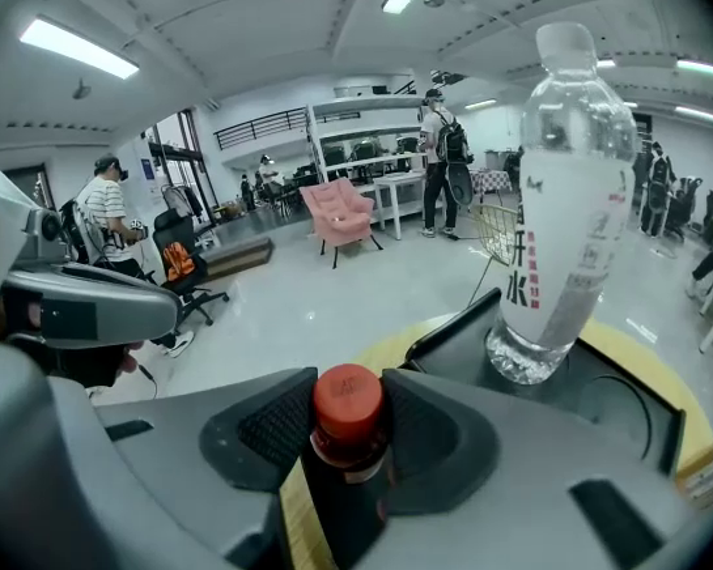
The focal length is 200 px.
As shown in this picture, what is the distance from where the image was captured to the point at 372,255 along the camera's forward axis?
2.221 metres

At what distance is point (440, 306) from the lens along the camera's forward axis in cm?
137.5

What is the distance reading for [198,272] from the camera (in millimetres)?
1705

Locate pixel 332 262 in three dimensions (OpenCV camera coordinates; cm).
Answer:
(-27.3, -26.6, 227.3)

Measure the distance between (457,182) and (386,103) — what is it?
176.5 cm

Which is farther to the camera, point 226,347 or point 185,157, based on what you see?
point 185,157

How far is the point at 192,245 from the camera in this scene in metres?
1.696

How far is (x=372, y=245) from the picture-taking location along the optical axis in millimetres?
2465

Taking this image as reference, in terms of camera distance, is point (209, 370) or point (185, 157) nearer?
point (209, 370)

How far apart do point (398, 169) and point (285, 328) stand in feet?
14.305

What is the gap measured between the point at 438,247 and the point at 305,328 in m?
1.624

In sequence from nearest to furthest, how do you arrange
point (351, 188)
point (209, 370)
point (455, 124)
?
point (209, 370) → point (455, 124) → point (351, 188)

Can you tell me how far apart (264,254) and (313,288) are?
1.316 metres

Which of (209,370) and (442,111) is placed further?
(442,111)

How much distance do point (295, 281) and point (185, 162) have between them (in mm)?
6315

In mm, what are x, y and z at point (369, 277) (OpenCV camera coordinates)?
(124, -67, 1853)

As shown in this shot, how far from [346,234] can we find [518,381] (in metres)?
2.001

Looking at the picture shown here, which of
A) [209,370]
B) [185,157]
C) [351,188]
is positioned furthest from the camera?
[185,157]

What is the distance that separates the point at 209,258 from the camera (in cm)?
273.5

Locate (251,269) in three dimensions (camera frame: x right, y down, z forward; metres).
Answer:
(-1.464, -0.201, 2.557)

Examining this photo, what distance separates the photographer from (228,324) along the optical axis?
1.617 m

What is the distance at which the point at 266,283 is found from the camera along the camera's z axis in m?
2.166

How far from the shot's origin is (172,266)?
5.097 feet
